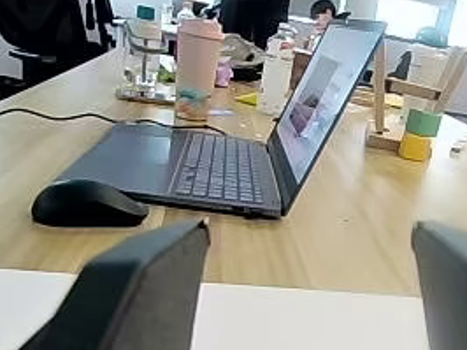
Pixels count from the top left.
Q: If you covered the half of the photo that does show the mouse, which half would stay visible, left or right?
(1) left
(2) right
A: 2
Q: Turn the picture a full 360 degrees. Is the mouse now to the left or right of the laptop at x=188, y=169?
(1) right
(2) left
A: 2
